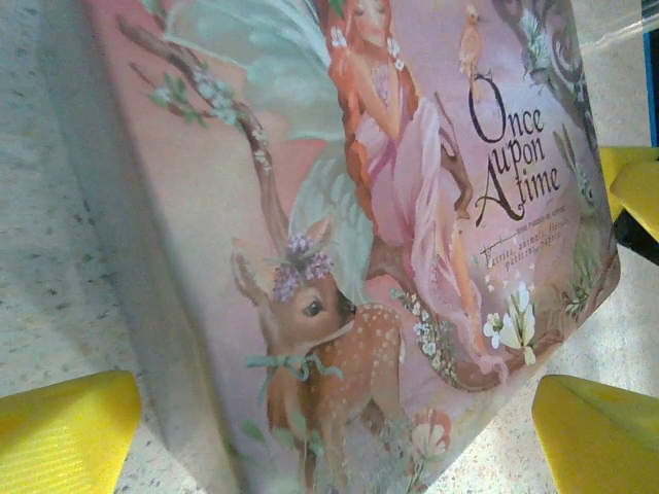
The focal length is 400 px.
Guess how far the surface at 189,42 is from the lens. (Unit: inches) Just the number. 3.3
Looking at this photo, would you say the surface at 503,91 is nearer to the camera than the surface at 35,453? No.
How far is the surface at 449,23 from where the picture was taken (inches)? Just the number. 5.7
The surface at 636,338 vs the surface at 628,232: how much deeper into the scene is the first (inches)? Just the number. 9.1
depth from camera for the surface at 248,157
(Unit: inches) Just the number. 3.5
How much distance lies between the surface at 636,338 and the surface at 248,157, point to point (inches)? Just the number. 22.8
